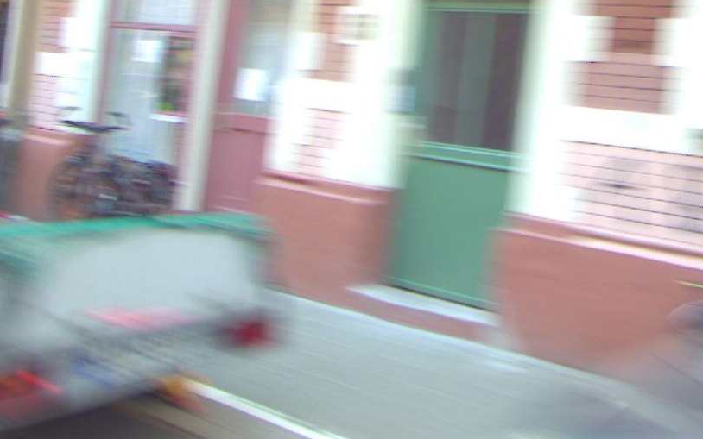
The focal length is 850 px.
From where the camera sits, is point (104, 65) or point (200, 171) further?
point (104, 65)

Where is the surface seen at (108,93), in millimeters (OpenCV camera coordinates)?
(-2585, -1313, 9547)

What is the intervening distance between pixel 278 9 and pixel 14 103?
135 inches

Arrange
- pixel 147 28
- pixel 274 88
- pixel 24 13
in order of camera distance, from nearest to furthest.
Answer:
pixel 274 88, pixel 147 28, pixel 24 13

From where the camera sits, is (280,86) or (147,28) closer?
(280,86)

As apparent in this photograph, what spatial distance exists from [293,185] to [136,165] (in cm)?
207

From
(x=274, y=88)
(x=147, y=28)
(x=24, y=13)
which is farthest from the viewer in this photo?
(x=24, y=13)

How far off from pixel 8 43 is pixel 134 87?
5.46ft

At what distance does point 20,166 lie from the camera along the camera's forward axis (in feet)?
31.7

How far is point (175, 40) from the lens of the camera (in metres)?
8.70

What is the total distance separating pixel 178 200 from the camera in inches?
323

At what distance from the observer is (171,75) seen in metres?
8.70

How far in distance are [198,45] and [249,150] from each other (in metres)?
1.04

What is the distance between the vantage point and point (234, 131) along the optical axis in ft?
26.9

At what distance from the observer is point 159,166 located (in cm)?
808

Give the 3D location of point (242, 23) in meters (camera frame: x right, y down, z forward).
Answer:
(-1.06, -1.78, 8.19)

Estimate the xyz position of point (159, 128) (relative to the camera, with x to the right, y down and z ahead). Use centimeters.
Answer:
(-198, -92, 914)

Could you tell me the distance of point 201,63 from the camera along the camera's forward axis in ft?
26.5

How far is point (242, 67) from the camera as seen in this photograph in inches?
334

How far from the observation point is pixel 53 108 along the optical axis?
9458 mm

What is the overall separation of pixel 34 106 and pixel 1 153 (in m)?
0.60

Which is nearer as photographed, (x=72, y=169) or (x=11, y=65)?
(x=72, y=169)

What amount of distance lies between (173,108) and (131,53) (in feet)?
3.67
